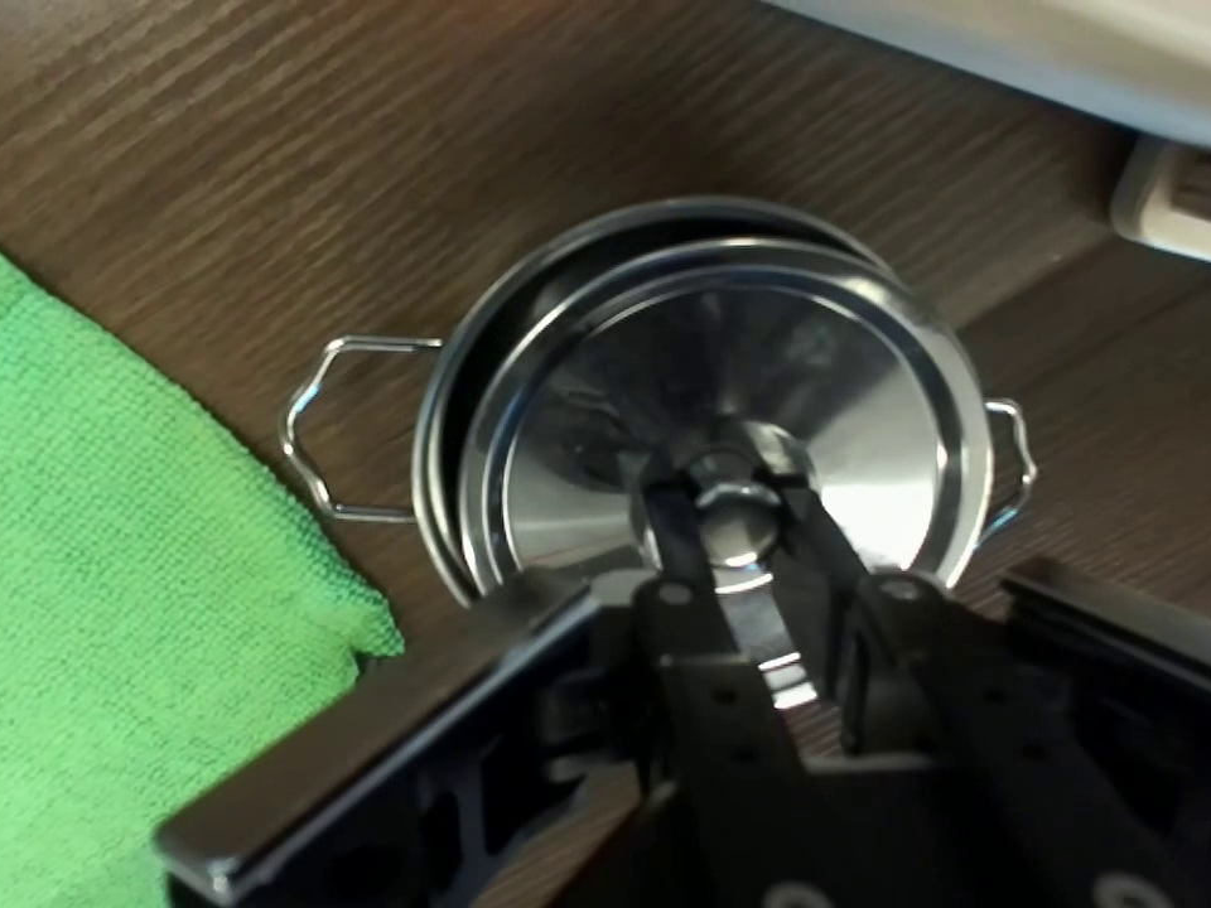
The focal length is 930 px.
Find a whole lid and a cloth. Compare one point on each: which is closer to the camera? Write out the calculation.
Whole lid: pixel (760, 332), depth ≈ 16.5 cm
Cloth: pixel (81, 613), depth ≈ 20.3 cm
Comparison: 16.5 < 20.3
Closer to the camera: whole lid
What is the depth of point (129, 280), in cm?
17.6
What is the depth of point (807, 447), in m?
0.173
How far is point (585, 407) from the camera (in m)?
0.169
